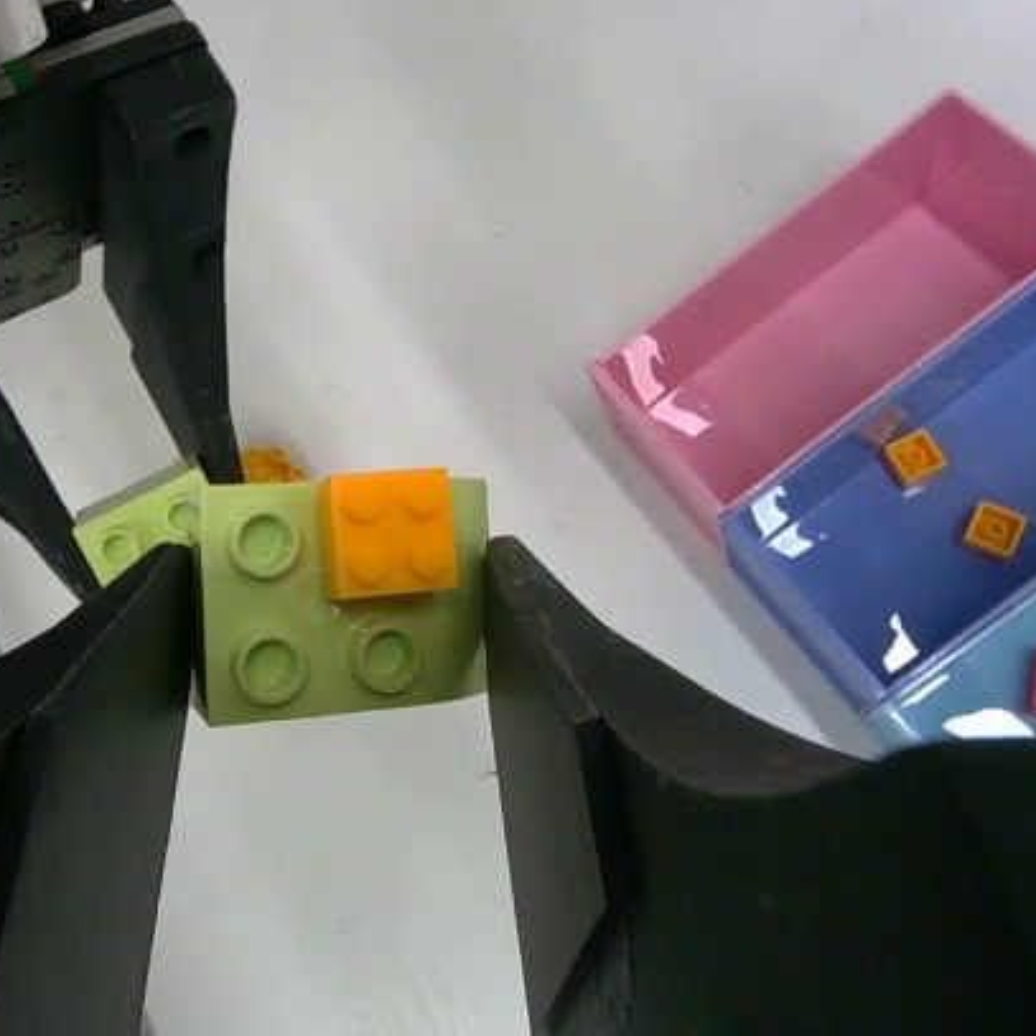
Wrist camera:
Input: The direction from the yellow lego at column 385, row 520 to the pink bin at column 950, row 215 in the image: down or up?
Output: up
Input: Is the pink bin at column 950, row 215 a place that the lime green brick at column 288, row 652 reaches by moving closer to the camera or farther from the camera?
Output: farther
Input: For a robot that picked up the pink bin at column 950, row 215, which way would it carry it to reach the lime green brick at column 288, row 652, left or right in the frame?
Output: left
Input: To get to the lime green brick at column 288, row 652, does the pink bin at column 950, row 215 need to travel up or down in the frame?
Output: down
